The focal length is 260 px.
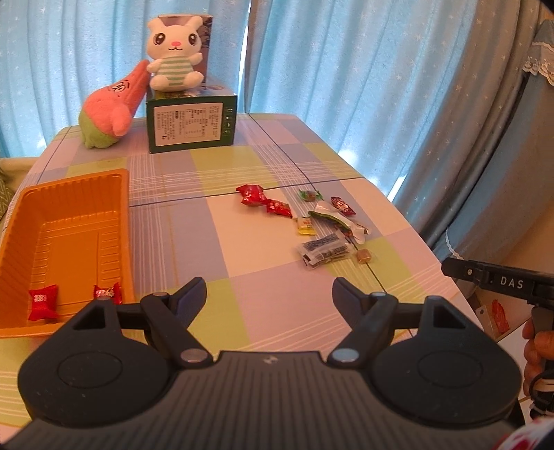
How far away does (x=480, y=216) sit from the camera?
3.016 ft

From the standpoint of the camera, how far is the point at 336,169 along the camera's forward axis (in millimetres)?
616

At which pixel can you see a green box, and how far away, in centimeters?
(192, 121), 52.9 centimeters

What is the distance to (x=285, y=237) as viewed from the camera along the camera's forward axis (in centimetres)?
41.9

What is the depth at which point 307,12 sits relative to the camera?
649 millimetres

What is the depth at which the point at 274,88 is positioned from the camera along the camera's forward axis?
853 mm

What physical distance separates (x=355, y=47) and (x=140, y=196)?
2.688 ft

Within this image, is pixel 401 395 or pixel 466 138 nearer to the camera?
pixel 401 395

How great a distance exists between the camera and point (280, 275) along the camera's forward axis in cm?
36.3

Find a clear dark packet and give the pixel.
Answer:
(323, 249)

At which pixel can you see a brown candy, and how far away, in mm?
(364,256), 401 mm

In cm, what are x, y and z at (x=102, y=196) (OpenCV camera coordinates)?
(-28.3, -3.8, 36.9)

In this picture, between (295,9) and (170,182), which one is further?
(295,9)

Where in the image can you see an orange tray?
(20, 221)

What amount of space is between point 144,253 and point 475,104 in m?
1.366

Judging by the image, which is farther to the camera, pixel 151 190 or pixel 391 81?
pixel 391 81

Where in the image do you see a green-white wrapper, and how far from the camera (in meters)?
[337,218], 0.441 meters

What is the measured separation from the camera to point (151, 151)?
531 millimetres

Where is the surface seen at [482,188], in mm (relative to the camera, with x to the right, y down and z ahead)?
(1030, -147, 937)

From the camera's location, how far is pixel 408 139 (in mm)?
947

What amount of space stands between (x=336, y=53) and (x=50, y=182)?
0.912 meters

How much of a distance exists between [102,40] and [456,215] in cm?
178.4

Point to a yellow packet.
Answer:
(305, 225)
